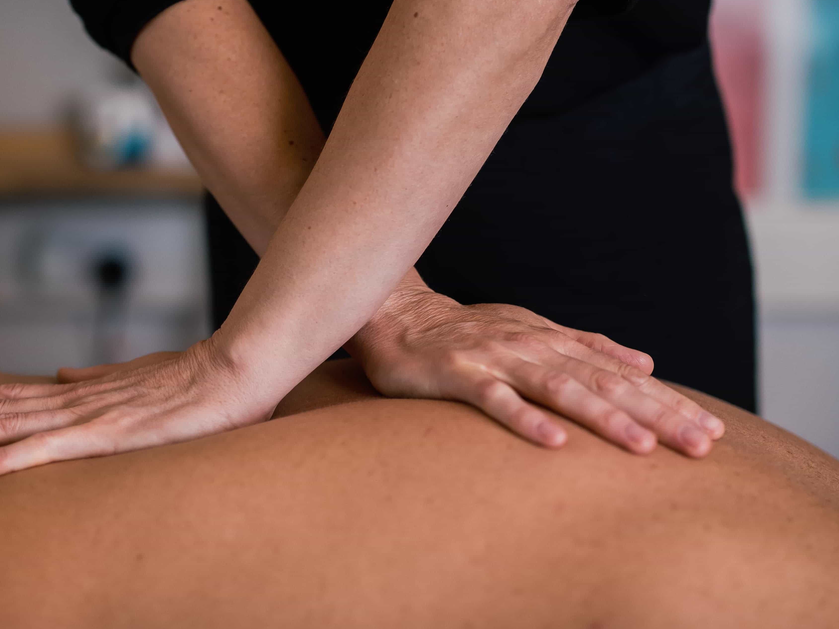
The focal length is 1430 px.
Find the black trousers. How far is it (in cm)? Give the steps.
Location: (601, 227)
Edges: (209, 227), (743, 231)
Size in pixels = √((743 - 209)² + (231 - 227)²) = 534 px
Actual size ≈ 35.4 cm
Distance = focal length · actual size / size in pixels = 1430 · 35.4 / 534 = 94.8 cm
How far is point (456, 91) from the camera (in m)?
0.775
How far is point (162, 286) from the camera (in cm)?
186.9
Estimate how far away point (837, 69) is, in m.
1.715
